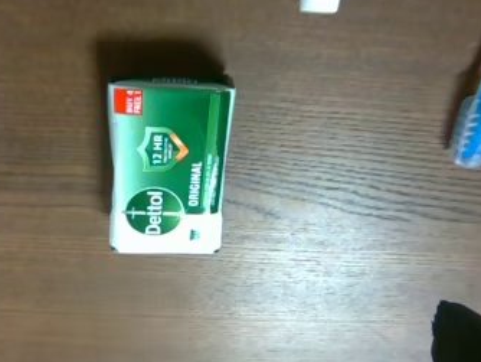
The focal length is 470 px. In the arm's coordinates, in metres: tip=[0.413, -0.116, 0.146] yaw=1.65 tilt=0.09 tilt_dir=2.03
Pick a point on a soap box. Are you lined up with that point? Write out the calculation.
Soap box: pixel (170, 113)
Going straight down, the gripper lands at: (163, 131)
Error right in the image ~ 0.003 m
Error up in the image ~ 0.008 m
Image right, in the arm's axes = (cos(yaw), sin(yaw)) = (cos(1.65), sin(1.65)) = (-0.079, 0.997)
Image up, in the arm's axes = (-sin(yaw), cos(yaw)) = (-0.997, -0.079)
Move = error right * image right + error up * image up = 0.003 * (-0.079, 0.997) + 0.008 * (-0.997, -0.079) = (-0.008, 0.002) m
New position = tip + move = (0.413, -0.116) + (-0.008, 0.002) = (0.405, -0.114) m
Distance to move = sqrt((-0.008)**2 + 0.002**2) = 0.008 m
Lined up (within 0.02 m)? 0.008 < 0.02, so yes
